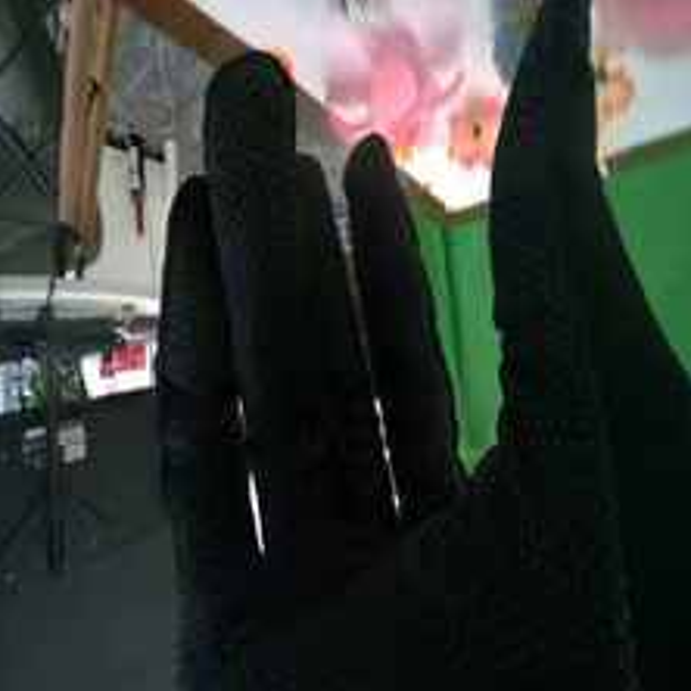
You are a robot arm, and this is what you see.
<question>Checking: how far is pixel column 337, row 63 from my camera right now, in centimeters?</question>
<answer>Approximately 19.7 cm.</answer>
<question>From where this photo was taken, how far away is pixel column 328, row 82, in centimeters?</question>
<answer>20.8 cm or so.</answer>
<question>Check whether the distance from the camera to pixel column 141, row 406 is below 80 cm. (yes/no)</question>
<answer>Yes.</answer>
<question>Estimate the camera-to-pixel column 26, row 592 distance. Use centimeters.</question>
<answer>It's roughly 50.0 cm from the lens.</answer>
